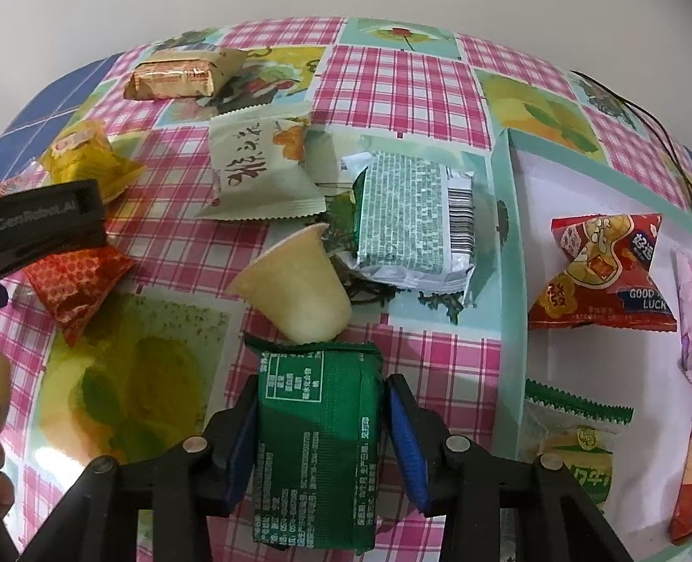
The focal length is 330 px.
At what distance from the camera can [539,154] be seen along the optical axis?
0.16 meters

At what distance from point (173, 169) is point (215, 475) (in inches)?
7.19

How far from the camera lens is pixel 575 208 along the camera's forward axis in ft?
0.54

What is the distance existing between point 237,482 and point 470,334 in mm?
109

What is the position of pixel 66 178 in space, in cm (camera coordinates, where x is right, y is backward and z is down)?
(-16.0, -13.0, -6.3)

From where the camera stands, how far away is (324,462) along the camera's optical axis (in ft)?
0.29

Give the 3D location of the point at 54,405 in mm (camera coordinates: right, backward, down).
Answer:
(-155, -111, 65)

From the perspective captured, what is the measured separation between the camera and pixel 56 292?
4.89 inches

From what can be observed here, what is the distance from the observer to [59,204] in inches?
3.35

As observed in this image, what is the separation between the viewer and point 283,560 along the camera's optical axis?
0.09 m

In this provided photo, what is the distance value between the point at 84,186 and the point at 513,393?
179 millimetres

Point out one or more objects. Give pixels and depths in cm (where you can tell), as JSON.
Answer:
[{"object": "dark green snack packet", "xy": [316, 443], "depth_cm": 9.2}, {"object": "beige jelly cup", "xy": [295, 290], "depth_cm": 11.0}, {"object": "brown wafer packet", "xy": [179, 76], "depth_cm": 18.2}, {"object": "black cable", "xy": [669, 144]}, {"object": "silver-green packet", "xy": [417, 227], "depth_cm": 12.9}, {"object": "white tray", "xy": [607, 206]}]

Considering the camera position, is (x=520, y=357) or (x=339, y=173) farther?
(x=339, y=173)

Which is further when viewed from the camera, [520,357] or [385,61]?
[385,61]

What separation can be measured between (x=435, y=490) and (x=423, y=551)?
0.07m

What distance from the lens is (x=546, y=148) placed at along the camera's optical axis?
0.16m

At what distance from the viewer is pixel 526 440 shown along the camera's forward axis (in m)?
0.10

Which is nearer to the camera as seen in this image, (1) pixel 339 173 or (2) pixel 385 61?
(1) pixel 339 173
